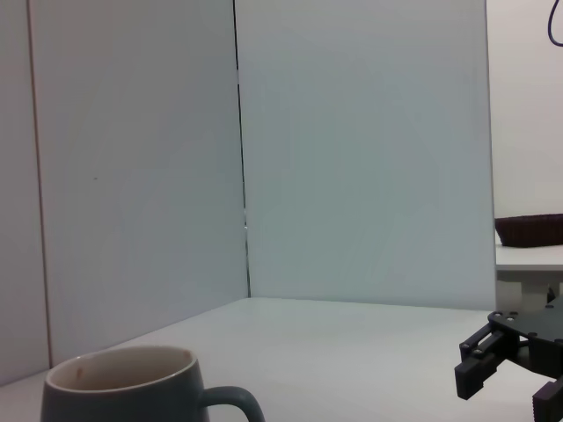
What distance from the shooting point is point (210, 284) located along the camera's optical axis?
82.2 centimetres

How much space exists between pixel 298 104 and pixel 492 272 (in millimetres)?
379

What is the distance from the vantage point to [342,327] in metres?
0.684

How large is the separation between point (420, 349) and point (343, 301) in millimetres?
270

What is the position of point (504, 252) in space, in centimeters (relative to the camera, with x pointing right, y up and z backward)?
(55.0, -9.5, -129.9)

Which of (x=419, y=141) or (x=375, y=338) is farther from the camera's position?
(x=419, y=141)

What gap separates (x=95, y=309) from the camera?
633 mm

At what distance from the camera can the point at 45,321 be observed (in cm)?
57.6

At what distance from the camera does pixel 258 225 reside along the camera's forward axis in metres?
0.903

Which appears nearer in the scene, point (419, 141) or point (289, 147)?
point (419, 141)

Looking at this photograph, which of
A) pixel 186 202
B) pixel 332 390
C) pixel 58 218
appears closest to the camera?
pixel 332 390

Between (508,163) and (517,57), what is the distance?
0.313m

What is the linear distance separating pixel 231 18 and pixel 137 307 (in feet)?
1.600

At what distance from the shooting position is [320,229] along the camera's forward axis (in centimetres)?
84.9

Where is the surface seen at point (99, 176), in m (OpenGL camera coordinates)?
(-0.208, 0.044, -0.639)

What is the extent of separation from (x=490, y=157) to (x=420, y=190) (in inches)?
4.01

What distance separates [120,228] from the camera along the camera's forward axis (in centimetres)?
66.7

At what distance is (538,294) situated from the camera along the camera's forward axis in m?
1.063

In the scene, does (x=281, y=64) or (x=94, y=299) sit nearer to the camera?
(x=94, y=299)

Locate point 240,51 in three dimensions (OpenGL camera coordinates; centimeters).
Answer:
(-5.8, 26.9, -89.2)

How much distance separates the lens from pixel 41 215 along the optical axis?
0.572 meters

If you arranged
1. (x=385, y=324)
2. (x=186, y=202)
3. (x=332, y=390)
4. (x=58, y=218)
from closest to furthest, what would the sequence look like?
(x=332, y=390), (x=58, y=218), (x=385, y=324), (x=186, y=202)

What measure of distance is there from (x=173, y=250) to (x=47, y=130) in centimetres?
24.5
